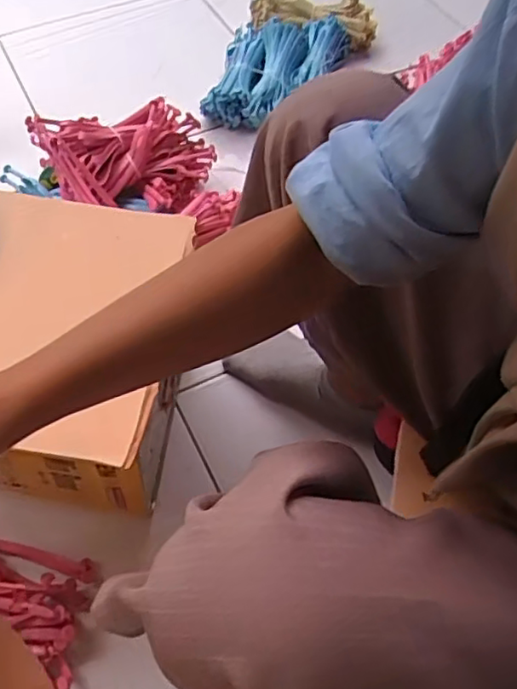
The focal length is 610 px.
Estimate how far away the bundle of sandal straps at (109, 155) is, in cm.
84.5
